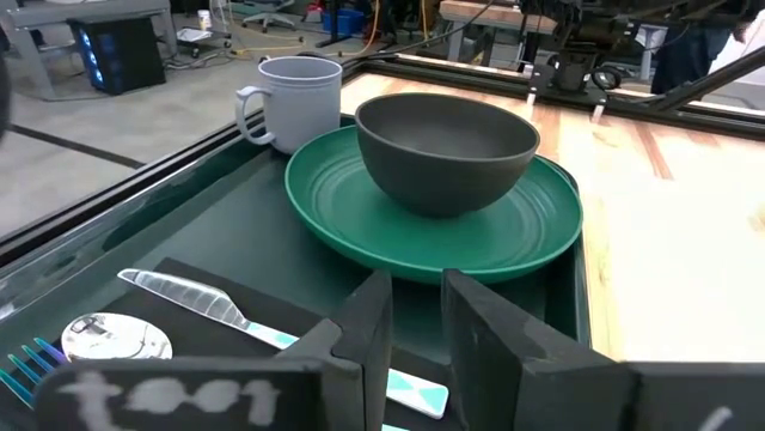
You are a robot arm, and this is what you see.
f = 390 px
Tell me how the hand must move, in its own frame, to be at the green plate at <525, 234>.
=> right: 4.3 inches, down: 2.8 inches and forward: 8.3 inches
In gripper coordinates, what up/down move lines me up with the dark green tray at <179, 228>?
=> down: 2.4 inches
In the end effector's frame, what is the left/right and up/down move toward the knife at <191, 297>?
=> left: 5.4 inches and down: 3.1 inches
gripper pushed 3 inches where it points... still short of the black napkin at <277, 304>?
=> yes
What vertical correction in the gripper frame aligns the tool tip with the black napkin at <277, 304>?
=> down: 3.4 inches
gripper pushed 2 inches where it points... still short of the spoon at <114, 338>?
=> yes
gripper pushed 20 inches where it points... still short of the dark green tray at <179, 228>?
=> no
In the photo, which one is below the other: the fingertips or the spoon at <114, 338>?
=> the spoon at <114, 338>
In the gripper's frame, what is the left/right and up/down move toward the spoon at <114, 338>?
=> left: 6.4 inches and down: 3.2 inches
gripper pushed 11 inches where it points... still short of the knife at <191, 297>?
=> no
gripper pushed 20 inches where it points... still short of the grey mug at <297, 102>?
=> no
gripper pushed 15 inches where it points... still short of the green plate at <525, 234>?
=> no
